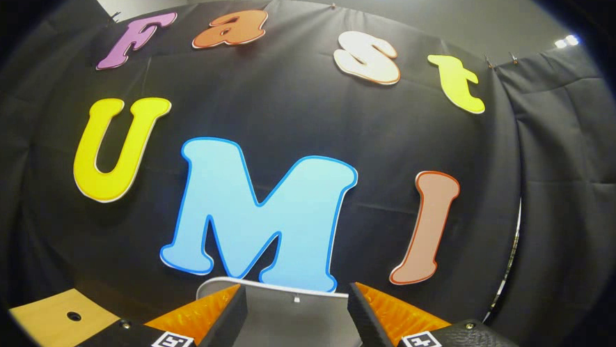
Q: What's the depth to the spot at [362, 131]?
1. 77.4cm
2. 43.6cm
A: 2
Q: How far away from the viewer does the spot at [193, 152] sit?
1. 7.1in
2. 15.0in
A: 2
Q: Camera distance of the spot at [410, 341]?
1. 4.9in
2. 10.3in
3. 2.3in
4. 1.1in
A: 3
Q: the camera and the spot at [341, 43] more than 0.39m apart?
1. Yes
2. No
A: 1
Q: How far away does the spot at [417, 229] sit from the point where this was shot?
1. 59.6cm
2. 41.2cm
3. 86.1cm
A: 2
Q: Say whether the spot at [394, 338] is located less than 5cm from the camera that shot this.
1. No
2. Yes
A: 1
